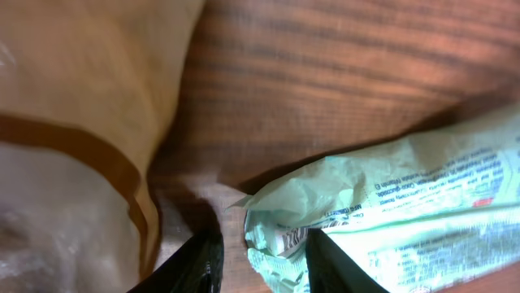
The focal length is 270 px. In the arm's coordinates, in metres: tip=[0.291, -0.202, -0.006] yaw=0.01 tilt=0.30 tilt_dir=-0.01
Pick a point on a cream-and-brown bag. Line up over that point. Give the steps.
Cream-and-brown bag: pixel (93, 52)
Going straight down, the gripper lands at: (257, 240)
Error right in the image ≈ -0.038 m
Error up in the image ≈ 0.065 m
Image right, in the arm's axes = (cos(yaw), sin(yaw)) = (cos(0.01), sin(0.01)) = (1.000, 0.010)
Image up, in the arm's axes = (-sin(yaw), cos(yaw)) = (-0.010, 1.000)
Move = error right × image right + error up × image up = -0.038 × (1.000, 0.010) + 0.065 × (-0.010, 1.000) = (-0.039, 0.065) m
Target = tip + move = (0.291, -0.202) + (-0.039, 0.065) = (0.252, -0.137) m
Distance to move = √((-0.039)² + 0.065²) = 0.076 m
Lined up before moving (within 0.02 m)? 0.076 ≥ 0.02, so no
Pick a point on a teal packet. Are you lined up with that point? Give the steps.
Teal packet: pixel (410, 198)
Going straight down, the gripper lands at: (257, 240)
Error right in the image ≈ 0.052 m
Error up in the image ≈ 0.015 m
Image right, in the arm's axes = (cos(yaw), sin(yaw)) = (cos(0.01), sin(0.01)) = (1.000, 0.010)
Image up, in the arm's axes = (-sin(yaw), cos(yaw)) = (-0.010, 1.000)
Move = error right × image right + error up × image up = 0.052 × (1.000, 0.010) + 0.015 × (-0.010, 1.000) = (0.052, 0.016) m
Target = tip + move = (0.291, -0.202) + (0.052, 0.016) = (0.343, -0.186) m
Distance to move = √(0.052² + 0.016²) = 0.054 m
Lined up (within 0.02 m)? 0.054 ≥ 0.02, so no
